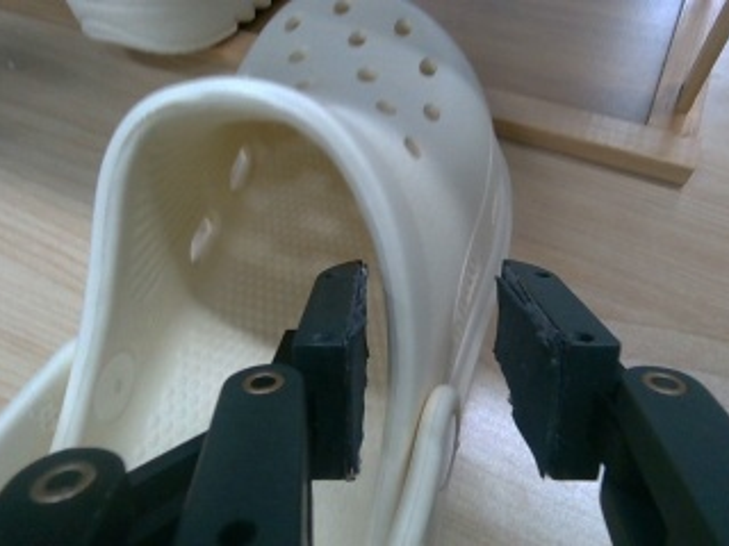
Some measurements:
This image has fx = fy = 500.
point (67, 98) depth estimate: 27.4 cm
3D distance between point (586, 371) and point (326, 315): 4.2 cm
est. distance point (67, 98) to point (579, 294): 27.8 cm
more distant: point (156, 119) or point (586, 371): point (156, 119)
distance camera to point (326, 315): 8.4 cm
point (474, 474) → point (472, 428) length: 1.4 cm
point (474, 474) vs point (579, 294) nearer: point (474, 474)
